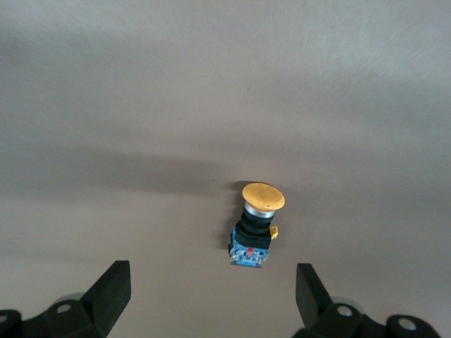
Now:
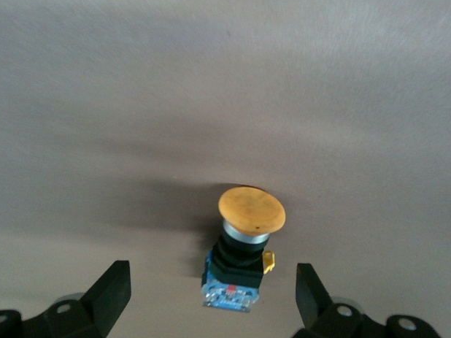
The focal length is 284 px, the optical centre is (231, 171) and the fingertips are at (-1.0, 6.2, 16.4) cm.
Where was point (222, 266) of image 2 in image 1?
[243, 234]
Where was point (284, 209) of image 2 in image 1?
[285, 196]
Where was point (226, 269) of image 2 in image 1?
[246, 236]
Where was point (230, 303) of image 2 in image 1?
[248, 261]
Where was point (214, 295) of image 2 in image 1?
[238, 255]
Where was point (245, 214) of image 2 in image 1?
[259, 198]
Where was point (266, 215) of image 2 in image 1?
[273, 199]
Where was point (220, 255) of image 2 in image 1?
[242, 227]
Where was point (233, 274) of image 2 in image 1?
[251, 240]
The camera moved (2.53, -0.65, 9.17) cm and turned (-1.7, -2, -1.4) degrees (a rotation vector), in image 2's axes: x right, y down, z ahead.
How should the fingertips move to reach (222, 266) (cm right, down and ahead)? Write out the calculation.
Same point in image 1: (243, 234)
Lens distortion: small
Corrected for the turn = (243, 234) rotated by (1.7, 2, 1.4) degrees = (251, 226)
Parallax in y = 226 - 266 = -40 px
Pixels from centre = 226 - 171 = 55 px
Depth = (focal length * move down - pixels from centre * move ahead) / parallax = (284 * (-0.65) - 55 * 9.17) / (-40) = (-184.6 - 504.35) / (-40) = -688.95 / (-40) = 17.2 cm
Right of the camera = (x - centre x) * depth / focal length = (222 - 231) * 17.2 / 284 = -0.5 cm
Down from the camera = (y - centre y) * depth / focal length = (266 - 171) * 17.2 / 284 = 5.8 cm
Offset = (right, down, depth) - fingertips = (-0.5, 5.8, 17.2) - (-1.0, 6.2, 16.4) = (0.5, -0.4, 0.8) cm
Is that point where the fingertips would close? maybe
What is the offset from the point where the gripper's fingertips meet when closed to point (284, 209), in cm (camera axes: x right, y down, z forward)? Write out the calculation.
Same point in image 1: (285, 196)
Lens distortion: small
Corrected for the turn = (285, 196) rotated by (1.7, 2, 1.4) degrees = (295, 189)
Parallax in y = 189 - 209 = -20 px
Pixels from centre = 189 - 171 = 18 px
Depth = (focal length * move down - pixels from centre * move ahead) / parallax = (284 * (-0.65) - 18 * 9.17) / (-20) = (-184.6 - 165.06) / (-20) = -349.66 / (-20) = 17.5 cm
Right of the camera = (x - centre x) * depth / focal length = (284 - 231) * 17.5 / 284 = 3.3 cm
Down from the camera = (y - centre y) * depth / focal length = (209 - 171) * 17.5 / 284 = 2.3 cm
Offset = (right, down, depth) - fingertips = (3.3, 2.3, 17.5) - (-1.0, 6.2, 16.4) = (4.3, -3.9, 1.1) cm
Is that point where the fingertips would close? no
